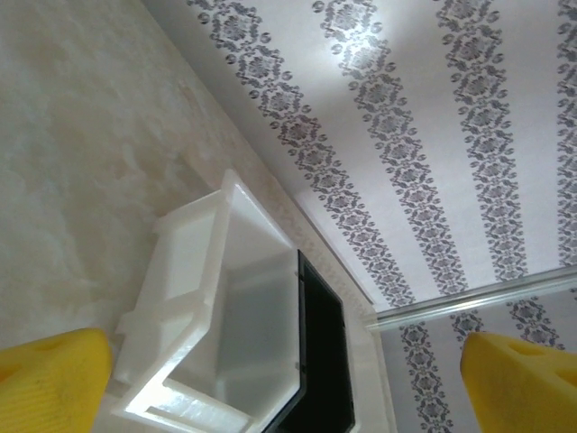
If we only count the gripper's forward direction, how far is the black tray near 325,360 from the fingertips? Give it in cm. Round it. 22 cm.
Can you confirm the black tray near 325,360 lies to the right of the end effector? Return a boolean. True
